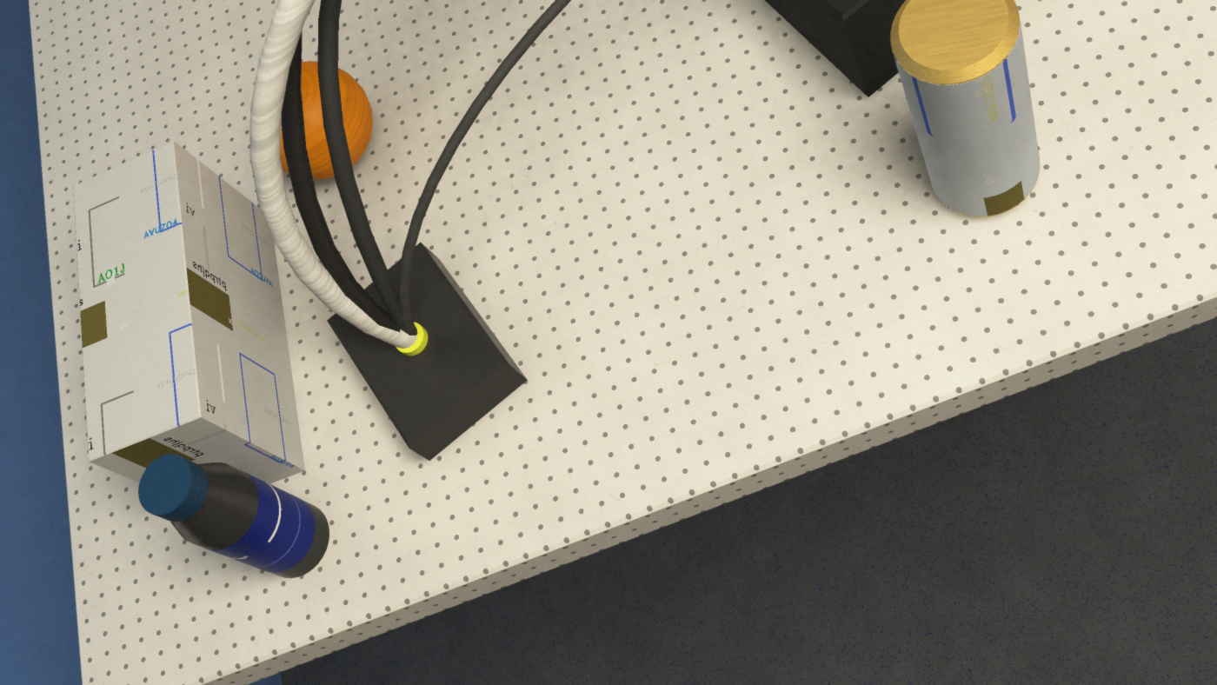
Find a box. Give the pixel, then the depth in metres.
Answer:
[182,322], 0.699 metres

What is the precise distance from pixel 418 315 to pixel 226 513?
149mm

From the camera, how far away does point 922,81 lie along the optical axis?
565 millimetres

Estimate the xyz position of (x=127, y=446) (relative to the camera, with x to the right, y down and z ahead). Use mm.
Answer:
(-243, 52, 683)

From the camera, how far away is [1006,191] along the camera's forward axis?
647mm

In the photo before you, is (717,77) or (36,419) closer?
(717,77)

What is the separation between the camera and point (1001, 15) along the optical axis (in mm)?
557

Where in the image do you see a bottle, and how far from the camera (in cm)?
(236,515), 66.3 cm

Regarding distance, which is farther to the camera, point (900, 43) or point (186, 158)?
point (186, 158)

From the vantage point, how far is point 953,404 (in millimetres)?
655

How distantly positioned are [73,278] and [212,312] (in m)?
0.204

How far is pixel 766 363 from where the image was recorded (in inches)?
26.93

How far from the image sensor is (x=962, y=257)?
0.668m

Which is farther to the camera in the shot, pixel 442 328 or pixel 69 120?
pixel 69 120

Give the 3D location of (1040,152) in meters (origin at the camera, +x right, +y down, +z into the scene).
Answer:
(0.215, -0.095, 0.674)

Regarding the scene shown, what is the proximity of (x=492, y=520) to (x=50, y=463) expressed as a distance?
828mm

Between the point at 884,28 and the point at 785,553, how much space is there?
870 mm

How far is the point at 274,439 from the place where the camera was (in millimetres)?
736

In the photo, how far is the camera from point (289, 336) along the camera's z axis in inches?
31.32
